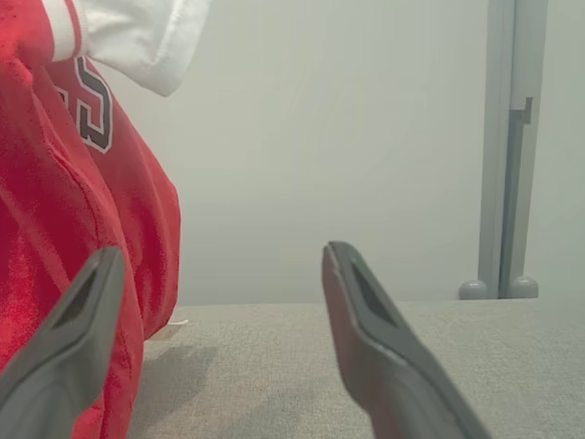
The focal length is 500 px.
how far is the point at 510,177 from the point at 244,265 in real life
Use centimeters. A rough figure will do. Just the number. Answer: 40
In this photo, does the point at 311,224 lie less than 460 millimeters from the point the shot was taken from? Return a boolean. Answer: False
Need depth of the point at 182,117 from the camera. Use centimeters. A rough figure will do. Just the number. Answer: 72
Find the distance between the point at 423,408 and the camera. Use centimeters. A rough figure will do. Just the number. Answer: 7
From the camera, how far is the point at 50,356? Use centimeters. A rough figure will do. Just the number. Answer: 7
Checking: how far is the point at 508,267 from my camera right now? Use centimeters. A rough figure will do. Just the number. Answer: 75
